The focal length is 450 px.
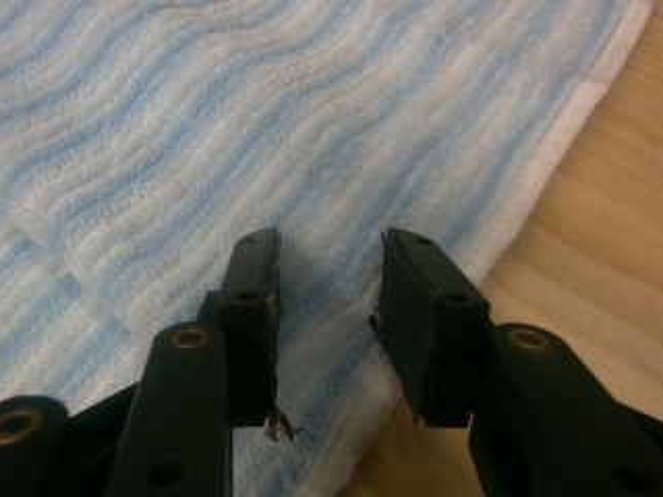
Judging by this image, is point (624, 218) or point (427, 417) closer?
point (427, 417)

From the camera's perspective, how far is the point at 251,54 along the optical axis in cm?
13.9

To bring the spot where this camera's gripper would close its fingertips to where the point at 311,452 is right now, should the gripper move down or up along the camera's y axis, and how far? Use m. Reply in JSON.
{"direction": "down", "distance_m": 0.032}

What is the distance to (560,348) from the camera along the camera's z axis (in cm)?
7.1

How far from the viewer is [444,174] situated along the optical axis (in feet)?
0.378

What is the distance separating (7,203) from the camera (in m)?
0.111

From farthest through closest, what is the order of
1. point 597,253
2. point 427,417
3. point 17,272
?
point 597,253
point 17,272
point 427,417

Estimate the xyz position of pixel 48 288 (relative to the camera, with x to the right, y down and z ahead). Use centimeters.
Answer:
(-6.6, 0.9, 9.9)

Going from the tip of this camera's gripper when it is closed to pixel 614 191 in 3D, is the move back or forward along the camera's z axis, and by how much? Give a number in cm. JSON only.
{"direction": "forward", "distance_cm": 2.0}

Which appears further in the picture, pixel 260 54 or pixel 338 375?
pixel 260 54

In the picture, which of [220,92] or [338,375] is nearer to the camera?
[338,375]

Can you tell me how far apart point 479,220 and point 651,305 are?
0.053 m

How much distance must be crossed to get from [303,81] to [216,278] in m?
0.068

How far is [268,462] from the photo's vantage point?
85 mm

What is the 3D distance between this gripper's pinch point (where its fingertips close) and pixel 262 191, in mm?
26

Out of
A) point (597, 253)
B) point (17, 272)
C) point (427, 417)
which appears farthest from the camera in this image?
point (597, 253)

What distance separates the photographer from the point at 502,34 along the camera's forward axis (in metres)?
0.145

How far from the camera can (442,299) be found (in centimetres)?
7.4

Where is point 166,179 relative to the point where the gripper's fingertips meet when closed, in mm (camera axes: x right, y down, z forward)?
(-41, -25, 3)

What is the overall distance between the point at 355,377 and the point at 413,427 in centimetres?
2.2

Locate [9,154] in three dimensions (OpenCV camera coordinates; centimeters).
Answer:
(-9.1, -2.7, 11.8)

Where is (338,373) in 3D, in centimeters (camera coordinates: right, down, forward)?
(0.1, 2.5, 9.1)

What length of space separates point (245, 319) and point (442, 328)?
0.032 m

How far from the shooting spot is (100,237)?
0.103 meters

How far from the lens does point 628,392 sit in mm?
113

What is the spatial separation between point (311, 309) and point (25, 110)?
11.2 centimetres

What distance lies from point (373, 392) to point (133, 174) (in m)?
0.083
